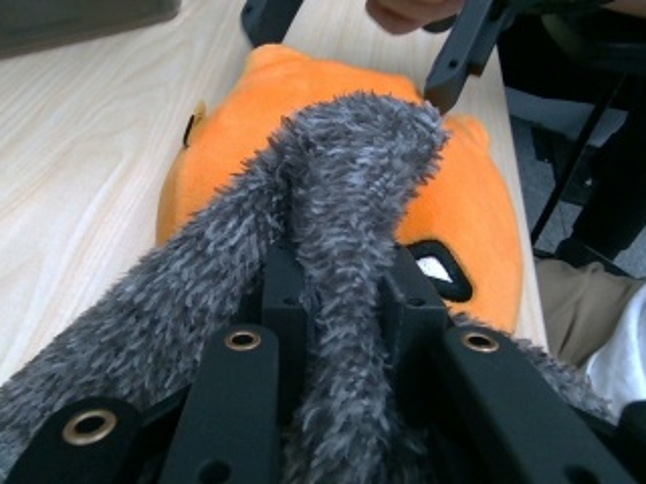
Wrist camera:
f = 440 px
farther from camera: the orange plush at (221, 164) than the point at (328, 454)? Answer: yes
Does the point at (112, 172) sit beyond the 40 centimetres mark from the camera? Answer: no
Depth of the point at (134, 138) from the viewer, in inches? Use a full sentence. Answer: From the lens, the point at (134, 138) is about 10 inches away.
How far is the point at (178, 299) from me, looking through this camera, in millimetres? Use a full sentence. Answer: The point at (178, 299) has a depth from the camera of 83 millimetres.
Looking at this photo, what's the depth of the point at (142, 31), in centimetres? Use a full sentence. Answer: The distance from the camera to the point at (142, 31) is 31 centimetres.
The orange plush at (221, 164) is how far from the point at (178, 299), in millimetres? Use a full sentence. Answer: Measured point to point, the point at (178, 299) and the orange plush at (221, 164) are 47 millimetres apart.
